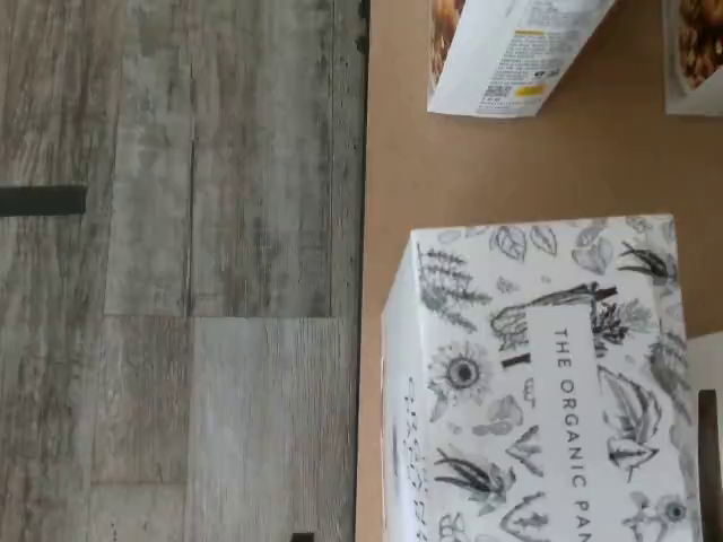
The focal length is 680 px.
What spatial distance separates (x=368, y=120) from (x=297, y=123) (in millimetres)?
88

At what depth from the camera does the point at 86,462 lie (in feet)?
1.295

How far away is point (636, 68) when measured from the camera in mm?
368

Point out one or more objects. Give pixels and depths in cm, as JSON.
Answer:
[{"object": "brown shelf board", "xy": [487, 169], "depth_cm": 35.7}]

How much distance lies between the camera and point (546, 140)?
360 mm

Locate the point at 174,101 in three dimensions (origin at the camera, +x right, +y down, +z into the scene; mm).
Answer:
(-125, -116, 435)

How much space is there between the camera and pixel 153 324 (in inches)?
16.15

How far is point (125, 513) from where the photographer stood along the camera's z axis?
0.391 m

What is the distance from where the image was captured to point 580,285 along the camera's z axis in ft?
0.524

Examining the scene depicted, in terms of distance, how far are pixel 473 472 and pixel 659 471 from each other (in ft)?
0.131

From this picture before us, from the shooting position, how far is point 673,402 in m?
0.153

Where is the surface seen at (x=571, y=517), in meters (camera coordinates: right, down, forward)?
(0.043, 0.050, 0.148)

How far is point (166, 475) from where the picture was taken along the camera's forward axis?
39.6cm

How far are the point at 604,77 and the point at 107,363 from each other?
0.324 m

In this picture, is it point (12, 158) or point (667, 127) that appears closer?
point (667, 127)

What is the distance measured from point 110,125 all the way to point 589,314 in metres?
0.362

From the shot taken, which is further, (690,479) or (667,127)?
(667,127)

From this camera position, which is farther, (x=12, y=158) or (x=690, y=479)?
(x=12, y=158)
